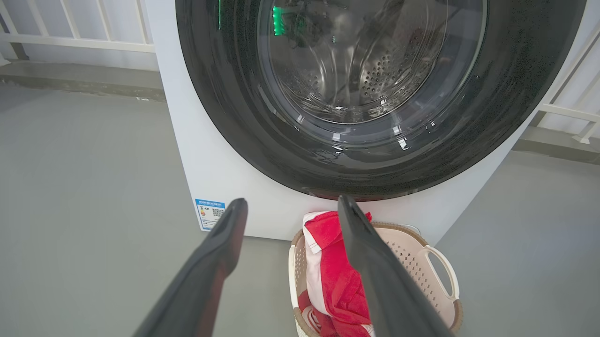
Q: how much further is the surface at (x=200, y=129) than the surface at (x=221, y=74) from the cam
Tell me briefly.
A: The surface at (x=200, y=129) is farther by 78 mm.
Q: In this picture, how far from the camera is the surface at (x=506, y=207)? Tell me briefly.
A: 770 mm.
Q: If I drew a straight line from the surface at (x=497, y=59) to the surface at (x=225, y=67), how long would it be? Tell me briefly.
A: I'd say 336 mm.
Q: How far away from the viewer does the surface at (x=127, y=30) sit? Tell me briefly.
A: Somewhere near 952 mm.
